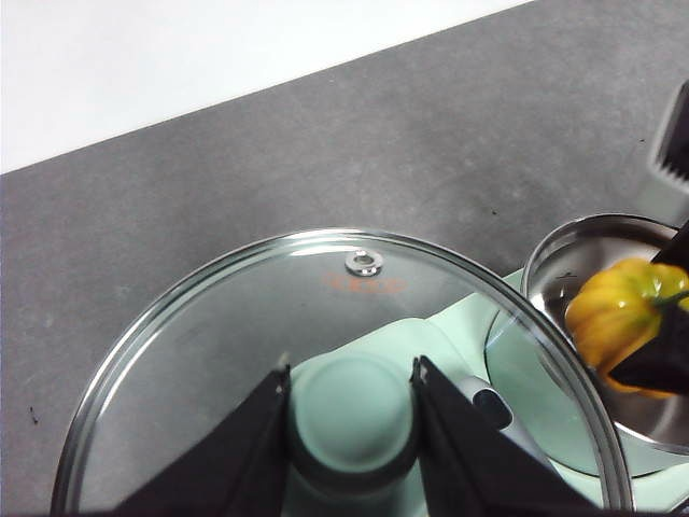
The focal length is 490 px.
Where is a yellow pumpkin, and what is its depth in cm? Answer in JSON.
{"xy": [614, 315], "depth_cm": 28.3}
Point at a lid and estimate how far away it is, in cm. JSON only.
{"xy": [391, 296], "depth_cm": 17.0}
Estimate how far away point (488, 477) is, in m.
0.073
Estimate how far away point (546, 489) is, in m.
0.069
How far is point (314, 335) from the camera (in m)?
0.161
